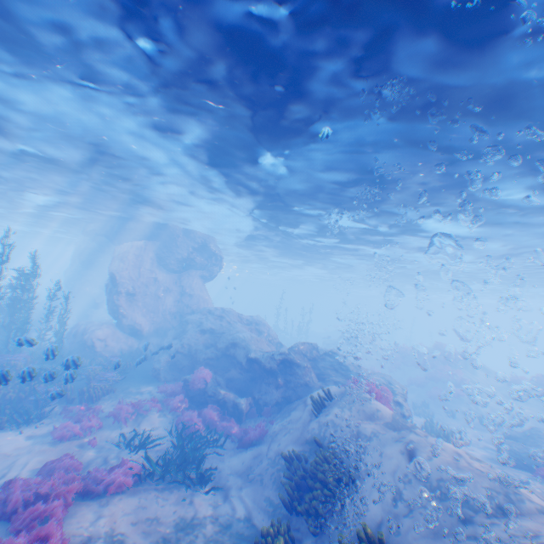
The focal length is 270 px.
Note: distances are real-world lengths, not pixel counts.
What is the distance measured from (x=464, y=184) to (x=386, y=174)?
3.49 m

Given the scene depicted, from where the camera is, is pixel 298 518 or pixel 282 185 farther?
pixel 282 185

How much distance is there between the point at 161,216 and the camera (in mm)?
23656

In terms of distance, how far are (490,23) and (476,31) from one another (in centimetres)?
23

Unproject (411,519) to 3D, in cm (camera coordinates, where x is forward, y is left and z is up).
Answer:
(592, -304, -539)

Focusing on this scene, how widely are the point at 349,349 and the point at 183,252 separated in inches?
857

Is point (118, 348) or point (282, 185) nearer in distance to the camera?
point (282, 185)

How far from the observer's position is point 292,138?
10422mm

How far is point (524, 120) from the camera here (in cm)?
811

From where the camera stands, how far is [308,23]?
6133mm

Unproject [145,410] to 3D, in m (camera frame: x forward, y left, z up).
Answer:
(13.23, 6.14, -6.72)

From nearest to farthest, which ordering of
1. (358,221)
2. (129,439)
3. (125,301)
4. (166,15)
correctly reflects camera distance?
(166,15) → (129,439) → (358,221) → (125,301)

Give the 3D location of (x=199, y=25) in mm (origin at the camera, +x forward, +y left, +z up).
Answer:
(6504, 1738, 5884)

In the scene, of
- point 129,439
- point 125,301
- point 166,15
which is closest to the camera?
point 166,15

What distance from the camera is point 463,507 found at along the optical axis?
5.79m

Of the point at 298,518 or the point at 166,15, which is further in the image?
the point at 298,518

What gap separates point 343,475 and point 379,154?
11.1 metres

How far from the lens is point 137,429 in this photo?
1148 cm

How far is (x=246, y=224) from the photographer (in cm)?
2292

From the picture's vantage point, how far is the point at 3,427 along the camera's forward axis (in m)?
11.4

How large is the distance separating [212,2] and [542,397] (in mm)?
32593

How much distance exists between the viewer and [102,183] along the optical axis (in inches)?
691

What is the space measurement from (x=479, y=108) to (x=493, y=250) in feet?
58.7
